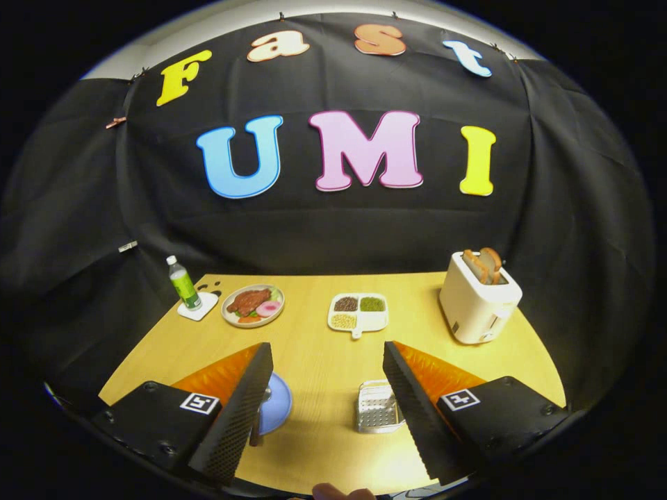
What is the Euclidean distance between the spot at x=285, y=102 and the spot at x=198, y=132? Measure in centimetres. 34.9 cm.
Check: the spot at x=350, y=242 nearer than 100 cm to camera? Yes.
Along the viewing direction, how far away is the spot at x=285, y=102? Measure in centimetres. 58.8 cm.
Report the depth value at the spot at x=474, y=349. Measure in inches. 15.7 in.
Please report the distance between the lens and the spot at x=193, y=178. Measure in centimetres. 70.7 cm.
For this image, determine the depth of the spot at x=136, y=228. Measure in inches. 29.3 in.
